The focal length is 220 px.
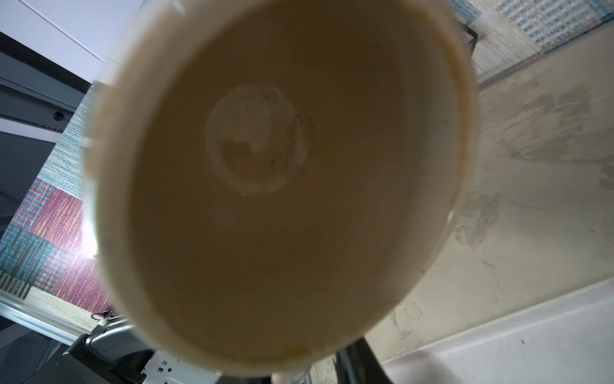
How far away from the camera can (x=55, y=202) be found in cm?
65.5

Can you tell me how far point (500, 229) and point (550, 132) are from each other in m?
0.132

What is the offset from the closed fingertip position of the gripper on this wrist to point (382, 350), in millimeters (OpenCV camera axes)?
(135, 204, 269)

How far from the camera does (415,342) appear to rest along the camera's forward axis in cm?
31.6

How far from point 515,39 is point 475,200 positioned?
0.898ft

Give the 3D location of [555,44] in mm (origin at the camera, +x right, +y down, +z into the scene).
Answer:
(400, -215, 342)

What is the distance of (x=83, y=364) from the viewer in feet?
1.074

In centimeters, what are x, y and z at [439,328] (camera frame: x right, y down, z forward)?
(18.5, 17.7, 29.3)

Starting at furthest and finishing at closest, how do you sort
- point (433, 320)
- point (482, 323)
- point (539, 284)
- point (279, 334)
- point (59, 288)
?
point (59, 288) → point (433, 320) → point (482, 323) → point (539, 284) → point (279, 334)

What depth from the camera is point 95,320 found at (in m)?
0.667

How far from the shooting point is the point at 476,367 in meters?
0.233

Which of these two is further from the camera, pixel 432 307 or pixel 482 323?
pixel 432 307

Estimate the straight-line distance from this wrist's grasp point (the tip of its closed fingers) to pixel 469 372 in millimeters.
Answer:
270

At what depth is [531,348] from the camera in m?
0.200

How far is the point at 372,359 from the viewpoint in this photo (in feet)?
0.205

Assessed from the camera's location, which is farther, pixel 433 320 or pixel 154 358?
pixel 154 358

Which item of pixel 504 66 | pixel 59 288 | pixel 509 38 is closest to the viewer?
pixel 509 38

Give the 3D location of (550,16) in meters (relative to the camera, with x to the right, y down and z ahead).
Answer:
(0.366, -0.240, 0.319)

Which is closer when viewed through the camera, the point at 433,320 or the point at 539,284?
the point at 539,284

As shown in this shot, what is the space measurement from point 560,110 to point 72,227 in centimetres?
112.8

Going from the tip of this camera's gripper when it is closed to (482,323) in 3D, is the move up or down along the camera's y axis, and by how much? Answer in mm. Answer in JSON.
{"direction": "down", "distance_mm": 94}

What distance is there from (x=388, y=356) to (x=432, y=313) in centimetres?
10.4

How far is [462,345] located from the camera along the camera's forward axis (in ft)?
0.831

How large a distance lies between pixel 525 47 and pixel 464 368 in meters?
0.476

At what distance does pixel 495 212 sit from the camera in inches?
11.57

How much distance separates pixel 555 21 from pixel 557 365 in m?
0.430

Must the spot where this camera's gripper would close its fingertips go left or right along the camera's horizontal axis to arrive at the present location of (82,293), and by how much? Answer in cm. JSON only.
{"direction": "left", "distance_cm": 68.1}
